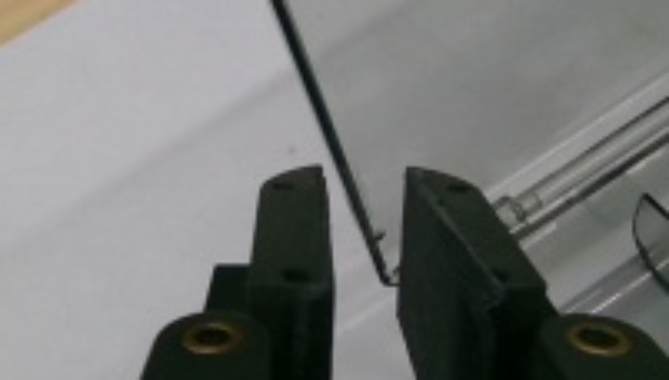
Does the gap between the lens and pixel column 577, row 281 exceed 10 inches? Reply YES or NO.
NO
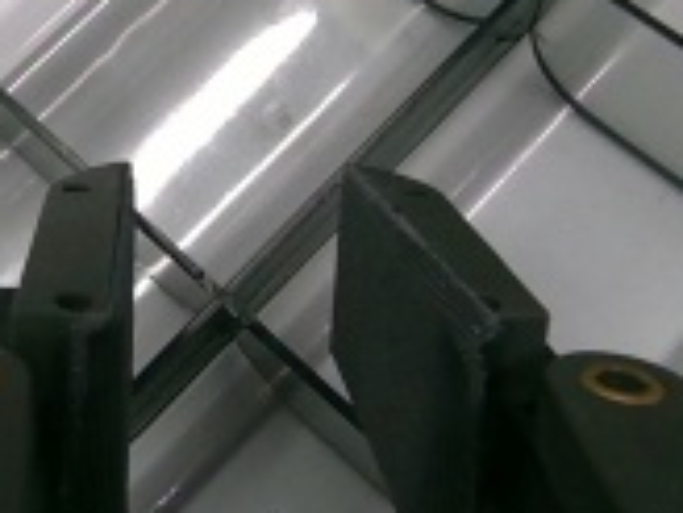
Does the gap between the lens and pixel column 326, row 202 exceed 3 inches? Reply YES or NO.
YES
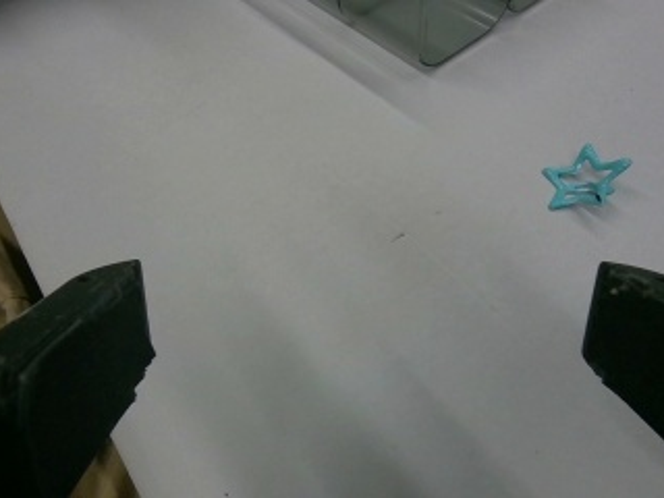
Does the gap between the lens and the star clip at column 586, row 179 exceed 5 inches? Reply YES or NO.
YES
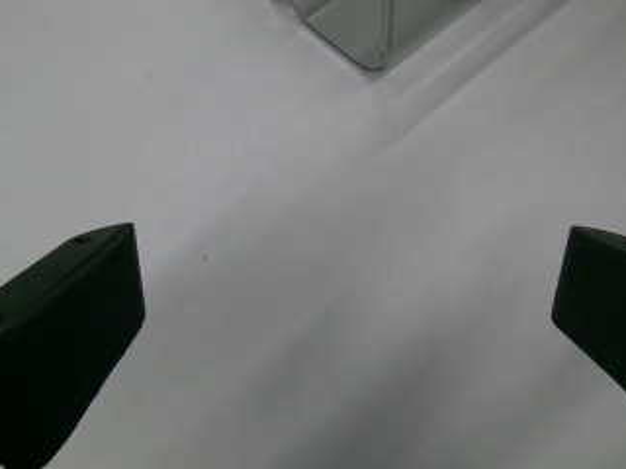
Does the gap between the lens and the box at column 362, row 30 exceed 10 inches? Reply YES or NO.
NO
